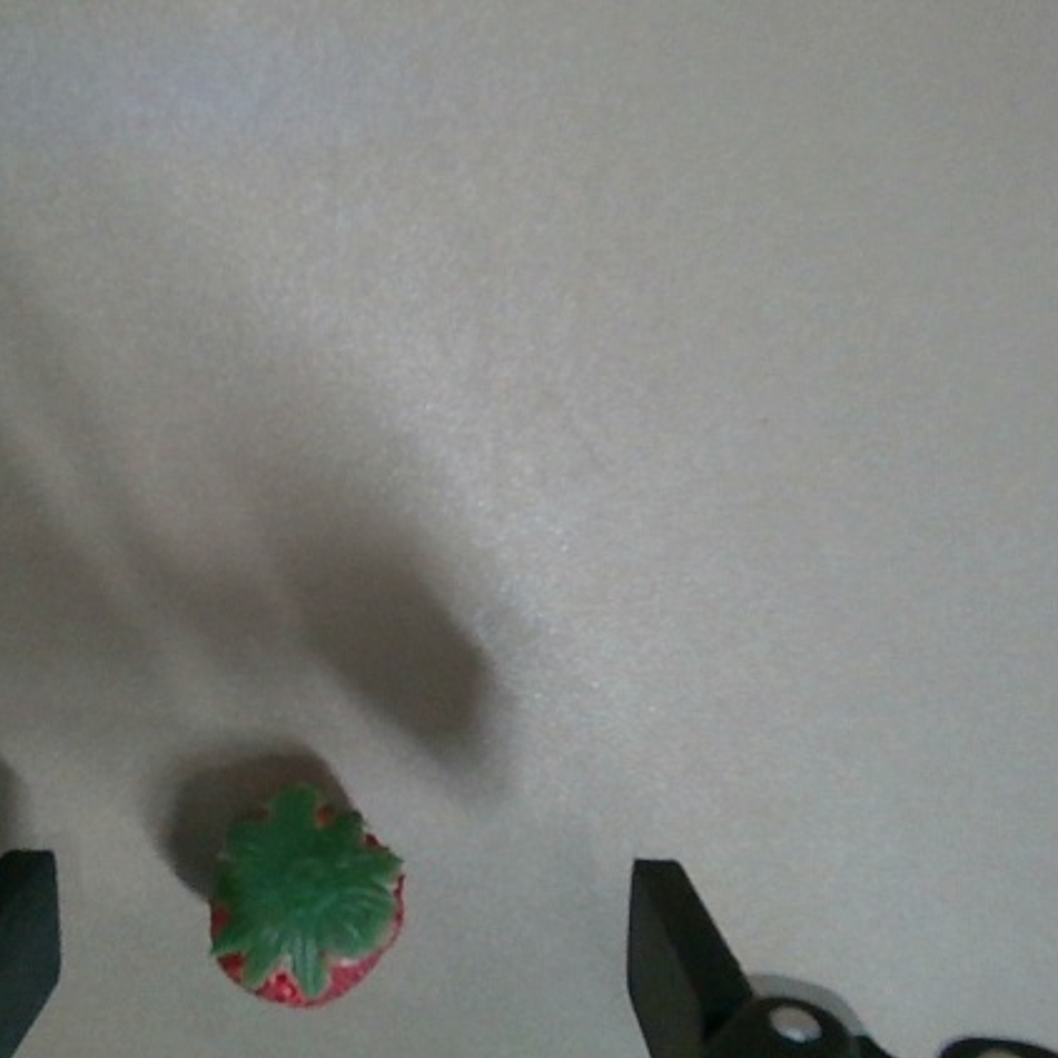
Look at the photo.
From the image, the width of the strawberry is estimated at 3.0 centimeters.
